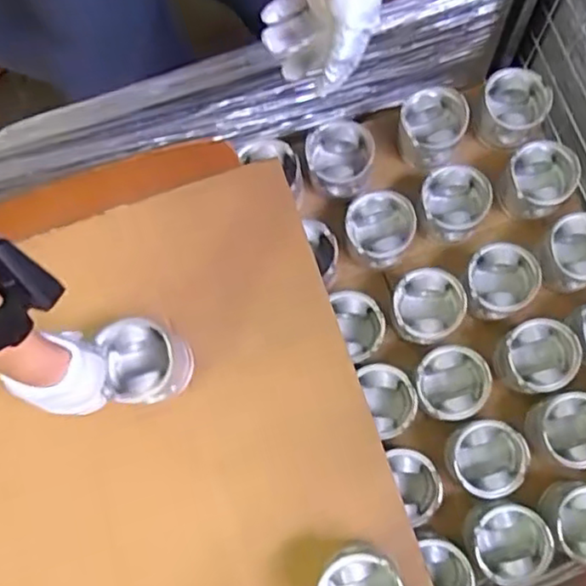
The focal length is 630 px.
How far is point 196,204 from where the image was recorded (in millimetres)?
829

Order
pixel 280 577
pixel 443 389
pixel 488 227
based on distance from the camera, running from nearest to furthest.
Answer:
1. pixel 280 577
2. pixel 443 389
3. pixel 488 227

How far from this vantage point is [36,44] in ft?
2.023

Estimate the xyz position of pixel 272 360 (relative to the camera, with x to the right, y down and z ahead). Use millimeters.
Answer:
(-23, 82, 780)

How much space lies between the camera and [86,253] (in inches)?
32.29

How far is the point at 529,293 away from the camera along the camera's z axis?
777mm

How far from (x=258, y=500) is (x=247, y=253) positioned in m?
0.301

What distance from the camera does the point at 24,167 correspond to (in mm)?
826

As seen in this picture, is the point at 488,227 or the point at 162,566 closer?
the point at 162,566

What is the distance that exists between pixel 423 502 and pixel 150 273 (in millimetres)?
444

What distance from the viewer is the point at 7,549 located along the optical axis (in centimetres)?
75.4

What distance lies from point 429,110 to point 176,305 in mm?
431

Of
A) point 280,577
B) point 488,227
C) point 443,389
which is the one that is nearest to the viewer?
point 280,577

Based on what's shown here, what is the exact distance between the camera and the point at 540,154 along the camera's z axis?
2.691 feet

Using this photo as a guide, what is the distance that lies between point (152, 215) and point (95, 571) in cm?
42.6

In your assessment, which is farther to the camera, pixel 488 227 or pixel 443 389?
pixel 488 227

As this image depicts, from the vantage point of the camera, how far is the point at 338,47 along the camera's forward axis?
51.9 centimetres

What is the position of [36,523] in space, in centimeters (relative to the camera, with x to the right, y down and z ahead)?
(-29.2, 26.6, 76.9)

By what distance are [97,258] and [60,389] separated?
255mm

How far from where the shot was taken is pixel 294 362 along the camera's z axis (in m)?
0.773

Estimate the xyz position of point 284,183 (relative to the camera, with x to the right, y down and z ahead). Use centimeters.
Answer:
(-0.8, -14.0, 81.4)

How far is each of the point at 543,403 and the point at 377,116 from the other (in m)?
0.465
